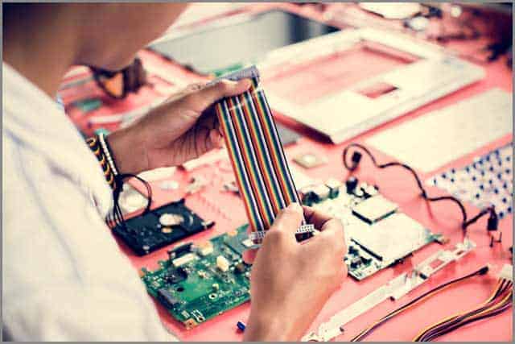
In reality, the rainbow ribbon cable near x=257, y=155 is 4.6cm wide.
Looking at the white cable connector near x=298, y=232 and the motherboard near x=368, y=225, what sits nearer the lens is the white cable connector.
The object referred to as the white cable connector near x=298, y=232 is roughly 5.7cm long.
The camera sees the black electrical cable near x=419, y=183 at a depth of 113.1cm.
